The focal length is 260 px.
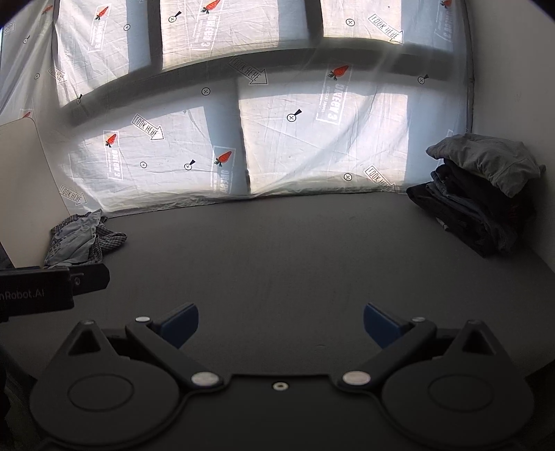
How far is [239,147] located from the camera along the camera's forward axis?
832 mm

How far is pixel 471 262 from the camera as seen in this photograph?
0.504 metres

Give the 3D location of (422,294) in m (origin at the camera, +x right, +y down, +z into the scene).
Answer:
(0.269, 0.103, 0.444)

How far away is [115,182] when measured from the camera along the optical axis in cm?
90.0

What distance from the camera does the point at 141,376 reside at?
0.172 feet

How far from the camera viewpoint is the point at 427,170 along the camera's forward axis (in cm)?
83.4

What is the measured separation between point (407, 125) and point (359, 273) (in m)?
0.599

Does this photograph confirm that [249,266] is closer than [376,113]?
Yes

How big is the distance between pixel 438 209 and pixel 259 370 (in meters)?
0.644

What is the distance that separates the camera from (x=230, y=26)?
2.009 feet

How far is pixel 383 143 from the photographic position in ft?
2.694

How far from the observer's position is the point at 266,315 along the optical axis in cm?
45.2

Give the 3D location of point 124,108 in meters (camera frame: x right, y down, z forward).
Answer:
(-0.582, -0.486, 0.726)

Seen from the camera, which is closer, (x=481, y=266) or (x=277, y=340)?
(x=277, y=340)

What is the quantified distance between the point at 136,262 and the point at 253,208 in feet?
1.351

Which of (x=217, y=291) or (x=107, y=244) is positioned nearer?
(x=217, y=291)

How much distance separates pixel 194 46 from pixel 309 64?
390 mm

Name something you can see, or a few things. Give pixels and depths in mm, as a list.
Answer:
- dark table [295, 250]: 621 mm
- white sheet [278, 115]: 766 mm
- light blue garment [75, 239]: 672 mm
- grey garment [486, 160]: 481 mm
